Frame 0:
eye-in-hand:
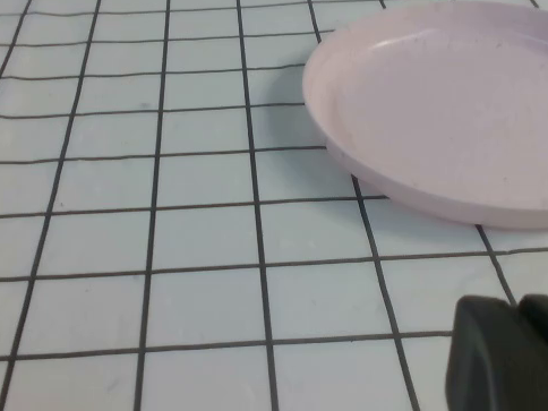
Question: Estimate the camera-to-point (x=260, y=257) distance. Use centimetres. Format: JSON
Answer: {"result_cm": 29.8}

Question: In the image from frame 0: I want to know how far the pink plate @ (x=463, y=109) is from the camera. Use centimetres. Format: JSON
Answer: {"result_cm": 37.1}

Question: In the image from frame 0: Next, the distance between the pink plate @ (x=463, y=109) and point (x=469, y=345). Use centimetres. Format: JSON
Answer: {"result_cm": 29.3}

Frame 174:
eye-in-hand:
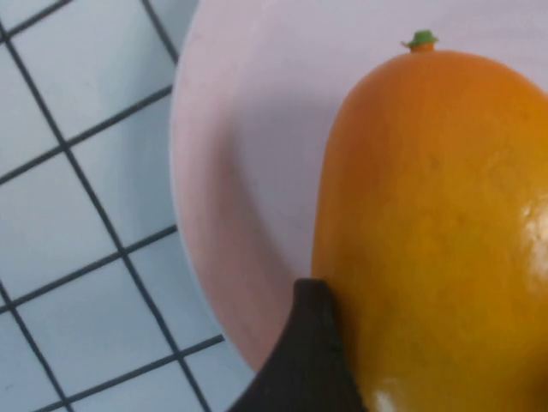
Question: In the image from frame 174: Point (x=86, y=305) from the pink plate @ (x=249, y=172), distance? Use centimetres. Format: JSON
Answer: {"result_cm": 8.4}

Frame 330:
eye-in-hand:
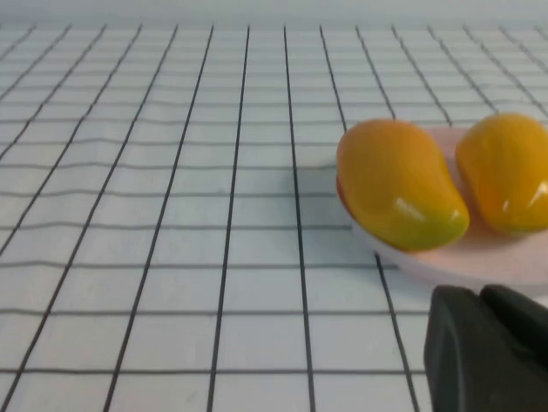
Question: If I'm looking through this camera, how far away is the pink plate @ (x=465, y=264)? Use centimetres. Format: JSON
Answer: {"result_cm": 32.8}

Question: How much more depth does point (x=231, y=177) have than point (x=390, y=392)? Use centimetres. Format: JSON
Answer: {"result_cm": 16.3}

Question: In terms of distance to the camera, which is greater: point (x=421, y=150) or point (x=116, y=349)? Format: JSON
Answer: {"result": "point (x=421, y=150)"}

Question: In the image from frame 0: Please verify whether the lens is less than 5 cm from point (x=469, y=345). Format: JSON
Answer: {"result": false}

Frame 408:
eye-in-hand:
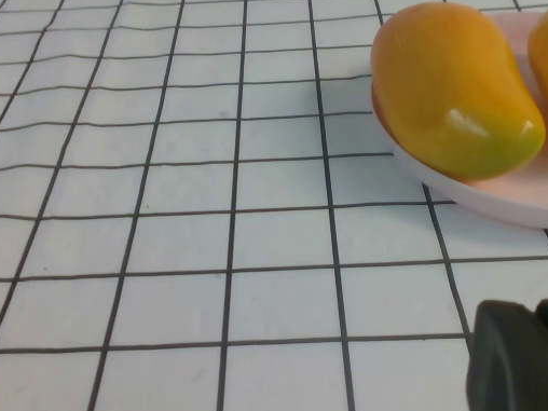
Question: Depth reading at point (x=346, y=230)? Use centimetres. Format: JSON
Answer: {"result_cm": 31.2}

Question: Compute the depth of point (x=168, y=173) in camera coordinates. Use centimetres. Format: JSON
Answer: {"result_cm": 35.5}

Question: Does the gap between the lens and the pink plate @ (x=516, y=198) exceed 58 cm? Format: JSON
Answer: {"result": false}

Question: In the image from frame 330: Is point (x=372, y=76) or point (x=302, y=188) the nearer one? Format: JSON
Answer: {"result": "point (x=302, y=188)"}

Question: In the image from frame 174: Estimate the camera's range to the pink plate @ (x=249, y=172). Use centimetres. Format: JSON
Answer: {"result_cm": 17.7}

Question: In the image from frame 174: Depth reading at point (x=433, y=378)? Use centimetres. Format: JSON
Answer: {"result_cm": 8.7}

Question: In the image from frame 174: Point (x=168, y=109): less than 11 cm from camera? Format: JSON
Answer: {"result": false}

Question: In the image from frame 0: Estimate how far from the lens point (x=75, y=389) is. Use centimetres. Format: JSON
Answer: {"result_cm": 25.1}

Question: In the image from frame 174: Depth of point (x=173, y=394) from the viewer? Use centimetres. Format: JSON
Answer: {"result_cm": 19.9}

